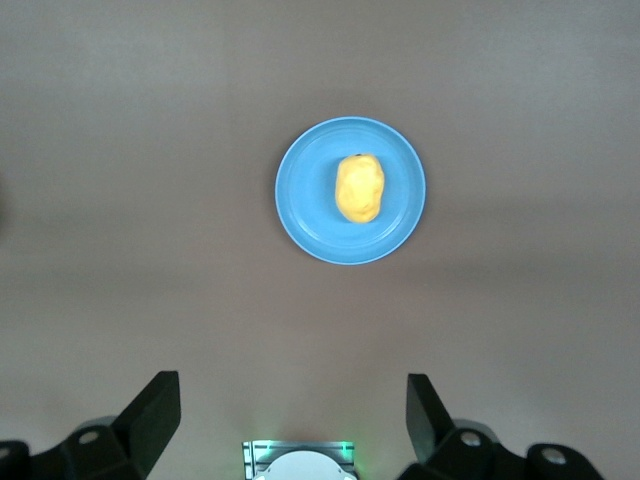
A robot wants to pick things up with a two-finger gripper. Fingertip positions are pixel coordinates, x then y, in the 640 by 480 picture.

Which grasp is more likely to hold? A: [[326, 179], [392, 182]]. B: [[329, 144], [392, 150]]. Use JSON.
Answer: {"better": "A", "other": "slips"}

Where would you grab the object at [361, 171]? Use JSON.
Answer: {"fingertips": [[328, 186], [389, 189]]}

